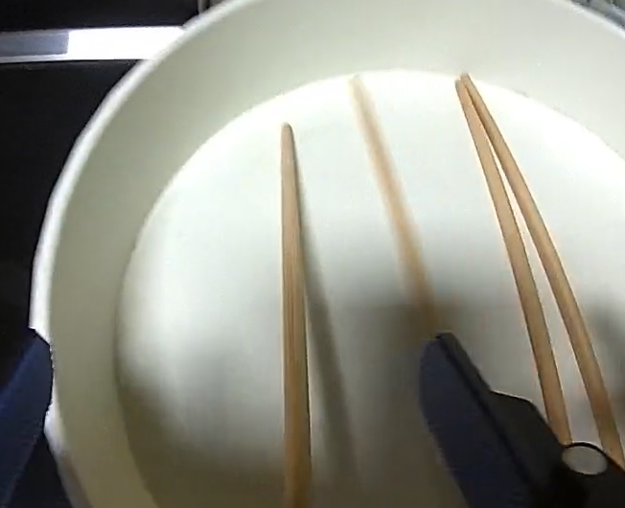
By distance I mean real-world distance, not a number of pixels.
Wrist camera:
| spatial distance the point at column 537, row 141 to the point at column 471, row 465 | 21.7 cm |
| the point at column 612, row 304 camera distance | 23.4 cm |
| sensor-to-point at column 481, row 278 distance | 23.3 cm |
| range to the point at column 570, row 193 | 25.9 cm |
| the point at column 570, row 193 / the point at column 481, row 278 distance | 7.0 cm |
